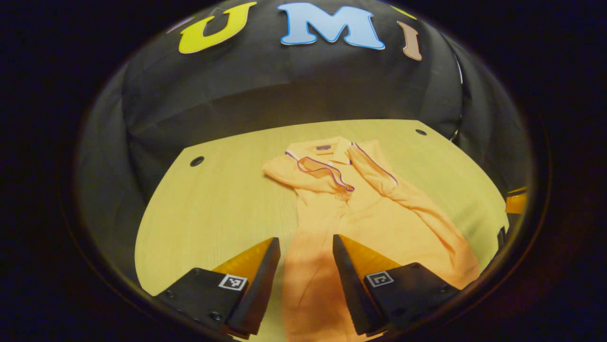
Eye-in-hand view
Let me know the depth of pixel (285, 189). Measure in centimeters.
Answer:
30.4 centimeters
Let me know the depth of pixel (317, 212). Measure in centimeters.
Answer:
24.0 centimeters
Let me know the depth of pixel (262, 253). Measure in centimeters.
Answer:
10.4 centimeters
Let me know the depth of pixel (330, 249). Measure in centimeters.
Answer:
18.7 centimeters
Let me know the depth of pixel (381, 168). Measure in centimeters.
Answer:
29.5 centimeters
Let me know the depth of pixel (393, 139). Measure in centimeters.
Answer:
46.5 centimeters
